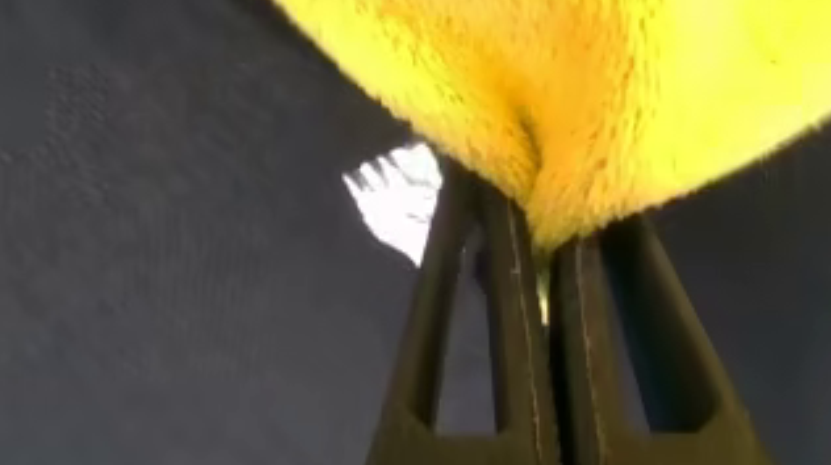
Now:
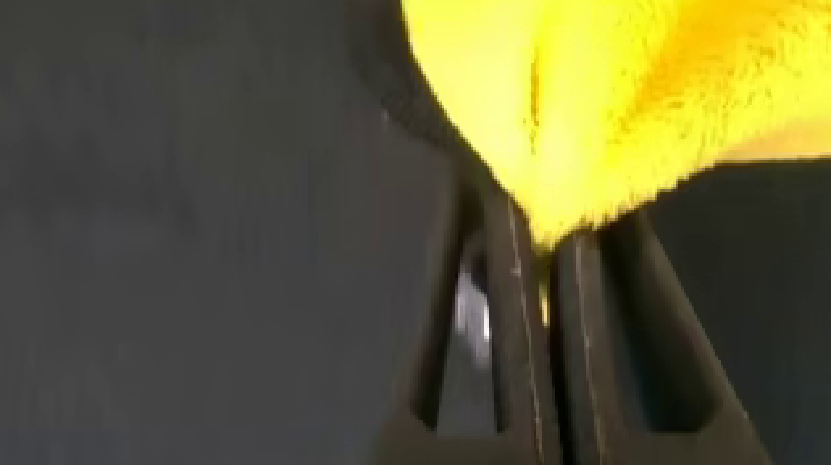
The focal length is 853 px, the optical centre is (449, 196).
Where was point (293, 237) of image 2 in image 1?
[91, 192]
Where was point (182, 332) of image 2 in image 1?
[16, 342]
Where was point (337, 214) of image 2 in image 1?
[136, 144]
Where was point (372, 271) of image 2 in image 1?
[223, 203]
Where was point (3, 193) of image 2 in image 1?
out of view
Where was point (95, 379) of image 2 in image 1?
out of view
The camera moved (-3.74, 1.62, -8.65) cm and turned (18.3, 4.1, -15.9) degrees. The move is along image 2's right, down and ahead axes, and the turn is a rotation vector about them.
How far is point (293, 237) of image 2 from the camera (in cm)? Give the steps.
In image 1: (91, 192)
Lens distortion: small
With the camera's turn undone = (91, 192) rotated by (-18.3, -4.1, 15.9) degrees = (-19, 358)
Shift in x = -19 - 293 = -312 px
Pixels from centre = -19 - 449 = -468 px
Depth = (focal length * move right - pixels from centre * move ahead) / shift = (853 * (-3.74) - (-468) * (-8.65)) / (-312) = (-3190.22 - 4048.2) / (-312) = -7238.42 / (-312) = 23.2 cm
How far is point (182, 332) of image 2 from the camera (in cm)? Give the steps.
In image 1: (16, 342)
Lens distortion: small
With the camera's turn undone = (16, 342) rotated by (-18.3, -4.1, 15.9) degrees = (-176, 500)
Shift in x = -176 - 182 = -358 px
Pixels from centre = -176 - 449 = -625 px
Depth = (focal length * move right - pixels from centre * move ahead) / shift = (853 * (-3.74) - (-625) * (-8.65)) / (-358) = (-3190.22 - 5406.25) / (-358) = -8596.47 / (-358) = 24.0 cm
